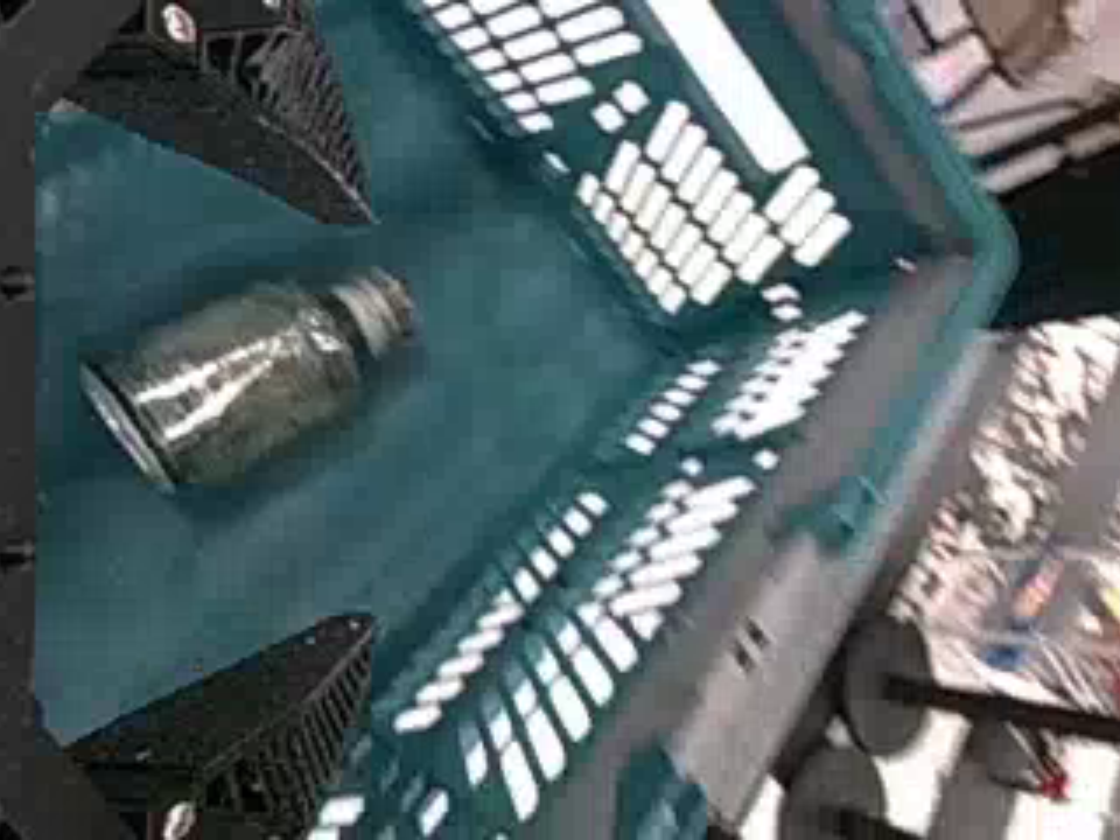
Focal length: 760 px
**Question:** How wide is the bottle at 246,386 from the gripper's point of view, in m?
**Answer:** 0.06

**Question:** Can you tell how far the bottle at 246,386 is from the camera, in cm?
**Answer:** 31

